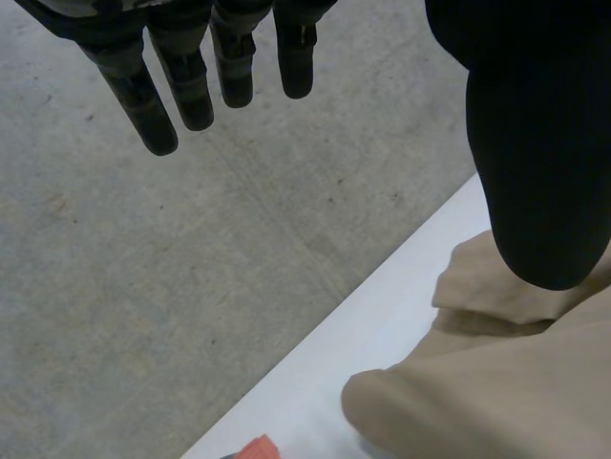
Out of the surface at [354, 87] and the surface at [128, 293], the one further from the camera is the surface at [354, 87].
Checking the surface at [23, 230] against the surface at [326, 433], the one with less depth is the surface at [326, 433].
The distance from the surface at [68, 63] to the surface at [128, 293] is 36.2 centimeters.
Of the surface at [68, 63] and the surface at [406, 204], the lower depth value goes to the surface at [68, 63].
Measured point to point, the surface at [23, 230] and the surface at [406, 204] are 63.2 centimeters apart.
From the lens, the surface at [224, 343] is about 60.5 centimeters away.
